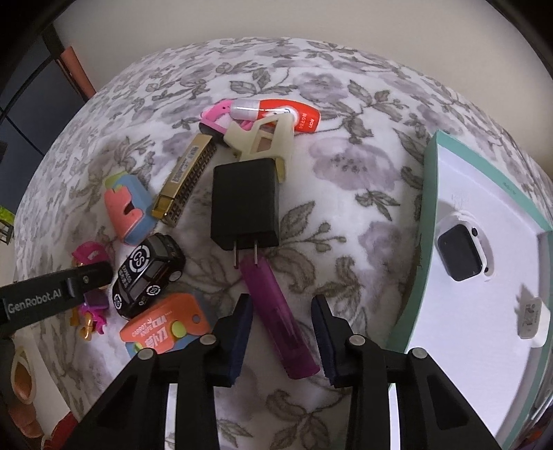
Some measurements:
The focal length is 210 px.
- If you stretched a string from the red-and-white tube at column 297, row 113 straight to the teal-rimmed white box lid at column 425, row 242, how long would it be?
- 13.8 cm
- How far away from the viewer does the orange carrot knife at column 164, row 329 sit?
- 10.7 cm
- Wider than 4 cm? I mean the purple lighter at column 277, row 312. Reply YES or NO.
- NO
- Is the black charger plug at column 245, row 204 nearer the camera than the harmonica at column 187, row 177, or is it the reverse?
- The black charger plug
